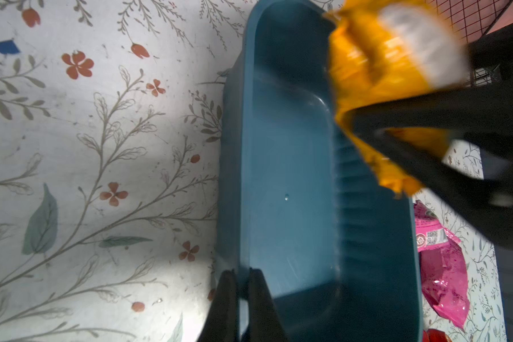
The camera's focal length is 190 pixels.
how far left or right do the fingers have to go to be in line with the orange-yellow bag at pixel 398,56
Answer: Right by 6.6 centimeters
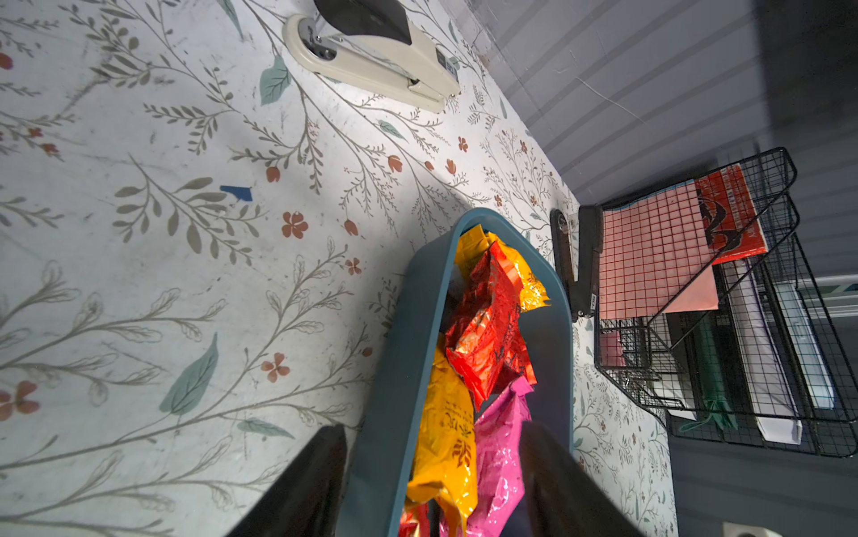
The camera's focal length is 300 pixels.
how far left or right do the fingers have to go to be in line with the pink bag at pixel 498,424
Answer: Right by 4.7 centimeters
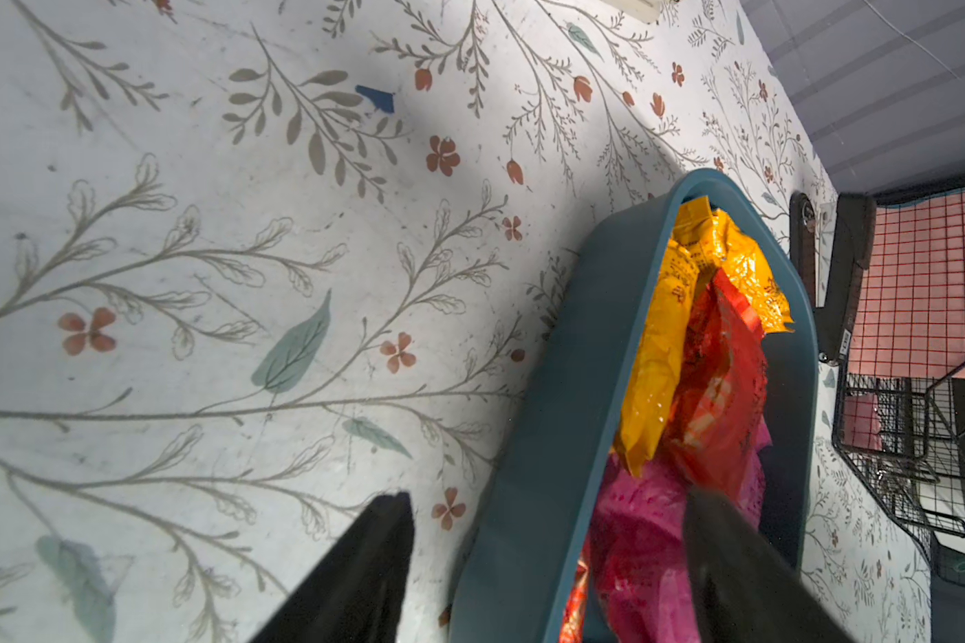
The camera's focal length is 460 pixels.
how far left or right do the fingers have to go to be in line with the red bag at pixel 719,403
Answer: Right by 7.1 centimeters
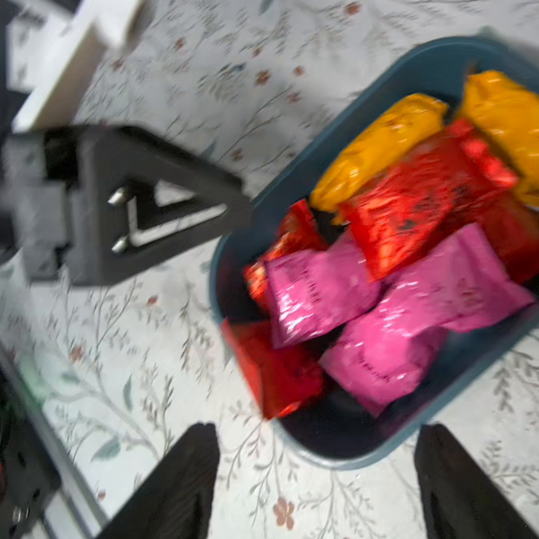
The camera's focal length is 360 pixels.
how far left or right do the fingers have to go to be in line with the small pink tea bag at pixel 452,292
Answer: Right by 7.4 centimeters
